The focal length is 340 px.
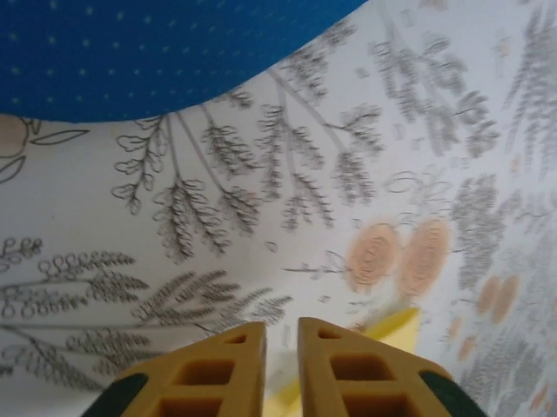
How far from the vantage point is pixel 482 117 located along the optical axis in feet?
0.523

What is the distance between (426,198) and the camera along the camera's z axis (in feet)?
0.488

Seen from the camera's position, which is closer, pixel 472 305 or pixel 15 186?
pixel 15 186

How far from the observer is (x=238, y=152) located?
0.087m

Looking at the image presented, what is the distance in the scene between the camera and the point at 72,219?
0.226 feet

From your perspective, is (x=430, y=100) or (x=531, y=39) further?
(x=531, y=39)

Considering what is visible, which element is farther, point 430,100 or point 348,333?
point 430,100

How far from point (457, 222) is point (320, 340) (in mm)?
129

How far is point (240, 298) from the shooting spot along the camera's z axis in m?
0.101

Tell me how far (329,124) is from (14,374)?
9.8 centimetres

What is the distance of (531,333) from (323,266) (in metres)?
0.342

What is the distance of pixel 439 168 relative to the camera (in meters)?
0.149

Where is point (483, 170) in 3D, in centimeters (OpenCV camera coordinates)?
(10.8, -2.0, 17.5)

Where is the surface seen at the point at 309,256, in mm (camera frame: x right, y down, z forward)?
(11, 16, 114)

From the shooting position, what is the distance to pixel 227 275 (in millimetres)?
96

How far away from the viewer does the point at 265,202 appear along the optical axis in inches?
3.82

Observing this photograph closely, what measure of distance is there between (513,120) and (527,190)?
0.226ft

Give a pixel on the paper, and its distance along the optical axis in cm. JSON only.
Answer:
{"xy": [396, 326], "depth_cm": 15.1}
